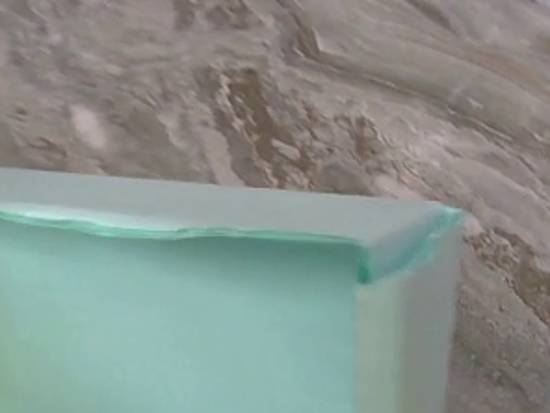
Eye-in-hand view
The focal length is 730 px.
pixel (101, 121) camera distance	36.2cm
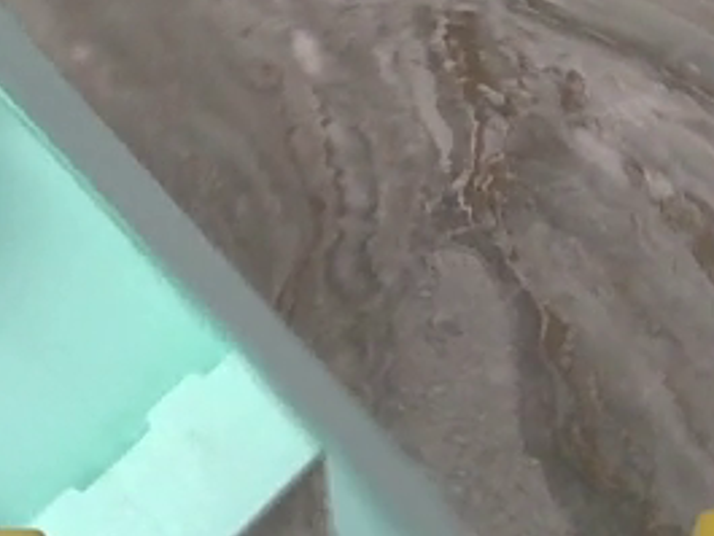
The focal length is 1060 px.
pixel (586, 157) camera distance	51.1cm
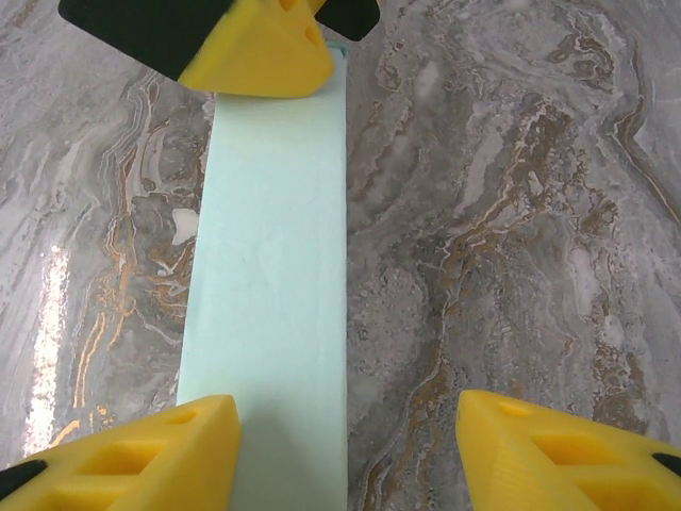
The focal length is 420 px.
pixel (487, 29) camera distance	29.7cm
